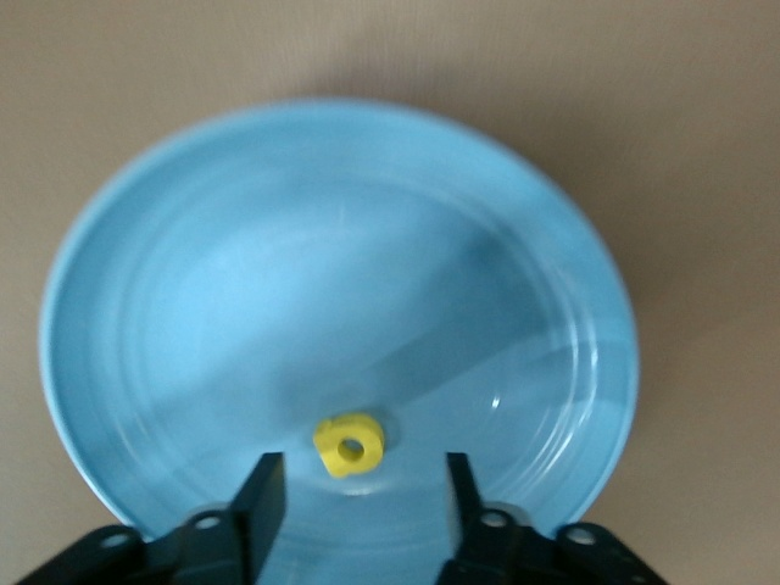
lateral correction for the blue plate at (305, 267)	Left by 1.9 cm.
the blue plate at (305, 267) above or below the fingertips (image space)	Above.
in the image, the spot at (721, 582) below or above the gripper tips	Below.
